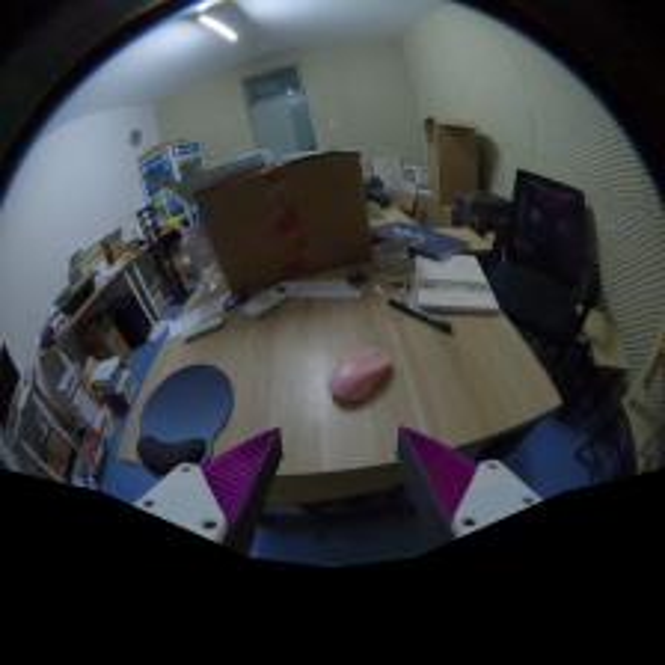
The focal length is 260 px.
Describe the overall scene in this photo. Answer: A gripper with purple ridged pads reaches toward a light wooden desk in a cluttered office-like room. The desk holds a computer mouse, a mouse pad, books, papers and a big cardboard box. Around it are a black chair, crowded shelving on the left and a door at the back.
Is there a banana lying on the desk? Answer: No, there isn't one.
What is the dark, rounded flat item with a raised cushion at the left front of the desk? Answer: It is a mouse pad with a wrist rest.
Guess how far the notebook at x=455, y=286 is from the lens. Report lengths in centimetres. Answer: 52.3 centimetres.
